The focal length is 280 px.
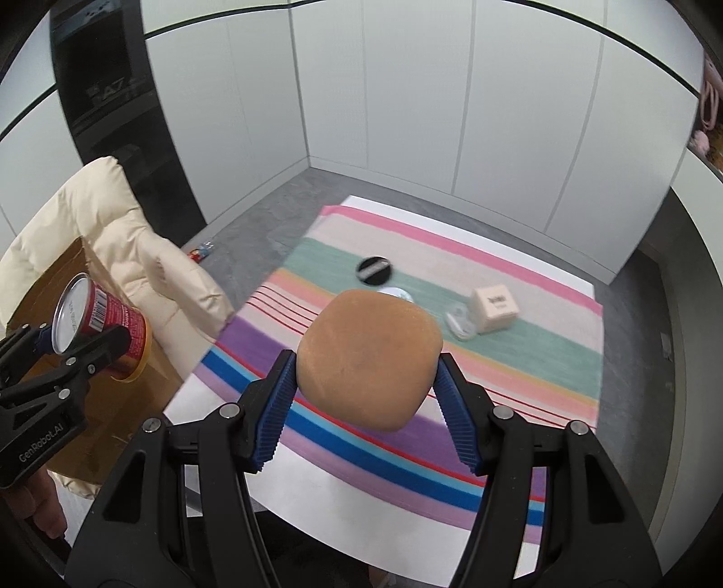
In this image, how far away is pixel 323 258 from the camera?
1.521 ft

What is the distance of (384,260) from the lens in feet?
1.438

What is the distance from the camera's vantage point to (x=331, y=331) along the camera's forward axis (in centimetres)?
11.4

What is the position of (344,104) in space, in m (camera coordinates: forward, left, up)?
(1.169, 0.091, 0.894)

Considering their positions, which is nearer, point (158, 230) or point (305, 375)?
point (305, 375)

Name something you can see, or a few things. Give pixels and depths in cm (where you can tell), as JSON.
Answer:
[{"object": "tabletop", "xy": [316, 489], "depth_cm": 24.9}, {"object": "cream cube", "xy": [495, 308], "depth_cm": 34.0}, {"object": "black lid", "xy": [374, 270], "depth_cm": 42.7}, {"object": "rounded brown bun", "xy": [369, 360], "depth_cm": 10.5}, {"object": "cardboard box", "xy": [113, 429]}, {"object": "striped cloth", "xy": [520, 362], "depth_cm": 33.3}]

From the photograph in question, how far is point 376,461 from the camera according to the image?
269mm

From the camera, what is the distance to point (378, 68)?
0.933 metres

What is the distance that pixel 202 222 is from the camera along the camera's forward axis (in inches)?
45.15

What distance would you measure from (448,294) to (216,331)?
1.200 ft

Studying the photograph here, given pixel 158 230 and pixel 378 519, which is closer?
pixel 378 519

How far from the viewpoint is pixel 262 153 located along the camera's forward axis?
4.132ft

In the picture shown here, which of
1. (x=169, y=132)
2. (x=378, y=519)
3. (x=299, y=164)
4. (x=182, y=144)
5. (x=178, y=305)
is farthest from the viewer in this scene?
(x=299, y=164)

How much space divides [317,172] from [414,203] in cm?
63.1

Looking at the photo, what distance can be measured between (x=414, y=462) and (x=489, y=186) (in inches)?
45.03

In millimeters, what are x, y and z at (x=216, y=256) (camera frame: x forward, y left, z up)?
(1155, 674, 133)

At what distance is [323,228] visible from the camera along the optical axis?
20.31 inches

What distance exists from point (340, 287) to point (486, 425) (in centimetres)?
36.5
